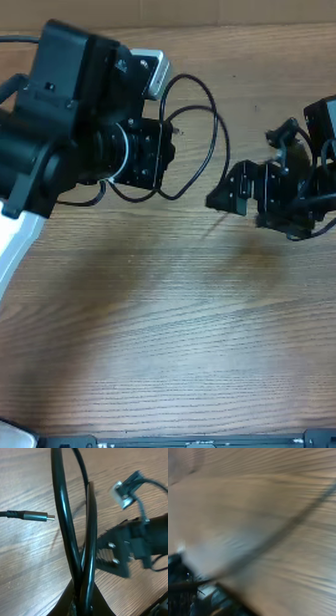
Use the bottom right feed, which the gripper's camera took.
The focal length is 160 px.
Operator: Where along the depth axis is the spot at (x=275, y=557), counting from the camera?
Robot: The depth is 13.1 in.
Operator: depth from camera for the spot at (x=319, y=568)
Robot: Maybe 9.9 in.
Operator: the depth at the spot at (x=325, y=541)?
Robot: Looks like 9.2 in.
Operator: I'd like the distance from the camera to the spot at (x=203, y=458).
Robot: Around 18.8 in.
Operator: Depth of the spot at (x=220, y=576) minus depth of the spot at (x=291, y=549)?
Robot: Roughly 11.5 in farther from the camera.
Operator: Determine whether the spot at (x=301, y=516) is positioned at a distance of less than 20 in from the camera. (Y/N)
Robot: Y
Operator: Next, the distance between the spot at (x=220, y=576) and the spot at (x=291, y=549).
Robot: Approximately 14.4 in.
